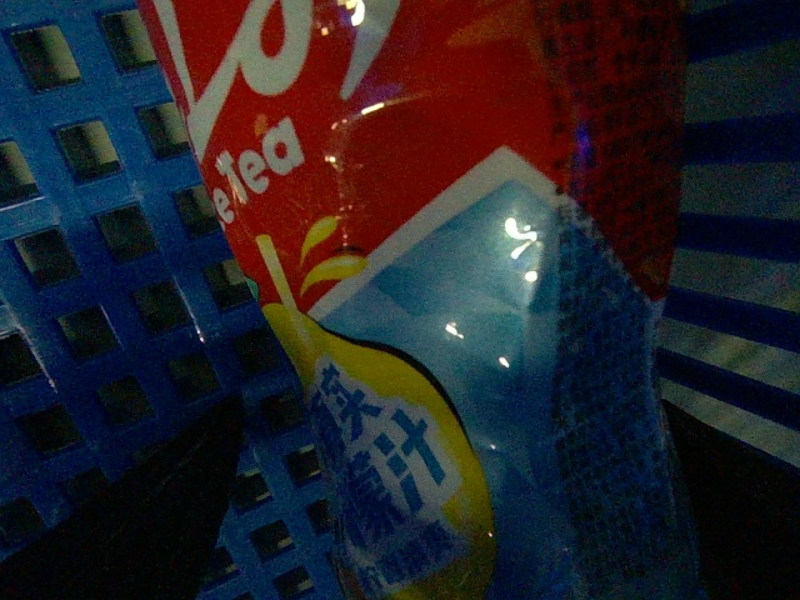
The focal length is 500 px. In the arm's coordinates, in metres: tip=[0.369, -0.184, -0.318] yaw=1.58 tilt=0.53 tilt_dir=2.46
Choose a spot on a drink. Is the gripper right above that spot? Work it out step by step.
Drink: at (414, 249)
Where the gripper would land: (439, 417)
Error right in the picture ≈ -0.021 m
Error up in the picture ≈ 0.034 m
Picture right, in the arm's axes = (cos(yaw), sin(yaw)) = (cos(1.58), sin(1.58)) = (-0.009, 1.000)
Picture up, in the arm's axes = (-sin(yaw), cos(yaw)) = (-1.000, -0.009)
Move = error right * picture right + error up * picture up = -0.021 * (-0.009, 1.000) + 0.034 * (-1.000, -0.009) = (-0.034, -0.021) m
Goal = tip + move = (0.369, -0.184) + (-0.034, -0.021) = (0.335, -0.205) m
Distance to move = sqrt((-0.034)^2 + (-0.021)^2) = 0.040 m
Lined up (within 0.02 m)? 0.040 >= 0.02, so no
